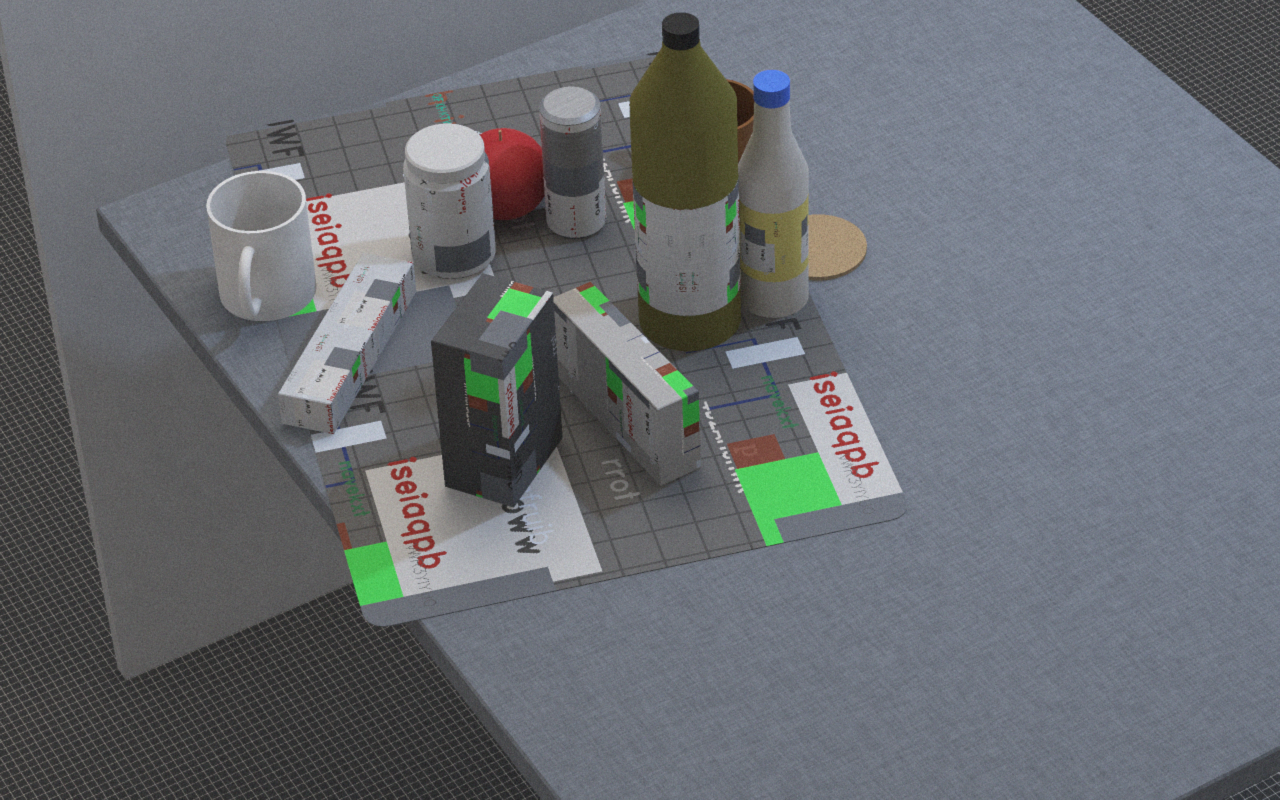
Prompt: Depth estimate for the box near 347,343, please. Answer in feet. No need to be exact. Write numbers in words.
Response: ten feet

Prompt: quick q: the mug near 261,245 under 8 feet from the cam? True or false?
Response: false

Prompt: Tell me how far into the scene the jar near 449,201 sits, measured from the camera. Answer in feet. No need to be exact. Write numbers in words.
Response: ten feet

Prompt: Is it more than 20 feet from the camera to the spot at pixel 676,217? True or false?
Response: false

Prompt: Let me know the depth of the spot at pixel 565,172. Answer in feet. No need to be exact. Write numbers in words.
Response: ten feet

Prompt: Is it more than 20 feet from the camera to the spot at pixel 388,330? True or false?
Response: false

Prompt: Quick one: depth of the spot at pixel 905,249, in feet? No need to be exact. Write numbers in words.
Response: ten feet

